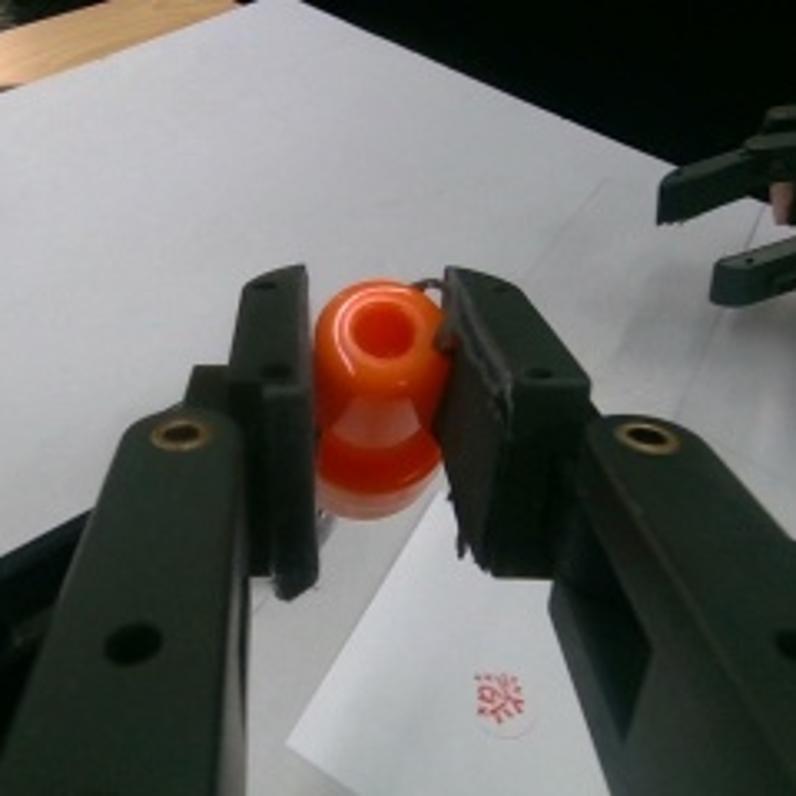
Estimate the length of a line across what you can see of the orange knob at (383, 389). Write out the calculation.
Actual span ≈ 3.5 cm
Endpoints: (383, 283), (383, 515)
Apparent span = 515 - 283 = 232 px
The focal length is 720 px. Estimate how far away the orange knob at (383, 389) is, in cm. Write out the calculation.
Distance = focal length × actual span / apparent span = 720 × 3.5 / 232 = 10.9 cm
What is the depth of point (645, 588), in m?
0.062
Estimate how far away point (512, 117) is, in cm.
48.9
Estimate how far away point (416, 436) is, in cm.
10.7
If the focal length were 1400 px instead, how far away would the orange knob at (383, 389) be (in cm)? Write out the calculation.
Distance = focal length × actual span / apparent span = 1400 × 3.5 / 232 = 21.1 cm
